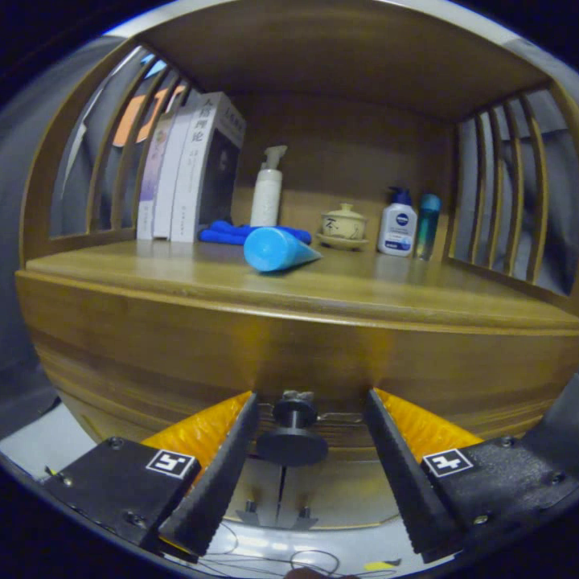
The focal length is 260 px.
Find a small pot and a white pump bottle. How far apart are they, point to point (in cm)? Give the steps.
Small pot: at (342, 226), depth: about 37.6 cm
White pump bottle: at (270, 178), depth: about 37.9 cm
Difference across the image: about 15.1 cm
Depth difference = 37.9 - 37.6 = 0.3 cm
Straight-line distance = sqrt(difference across the image^2 + depth difference^2) = sqrt(15.1^2 + 0.3^2) = 15.1 cm
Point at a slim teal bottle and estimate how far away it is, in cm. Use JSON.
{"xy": [431, 202], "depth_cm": 40.8}
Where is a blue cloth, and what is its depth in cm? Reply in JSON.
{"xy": [220, 234], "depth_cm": 31.3}
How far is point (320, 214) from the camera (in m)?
0.440
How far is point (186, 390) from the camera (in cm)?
13.6
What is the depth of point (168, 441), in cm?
7.6
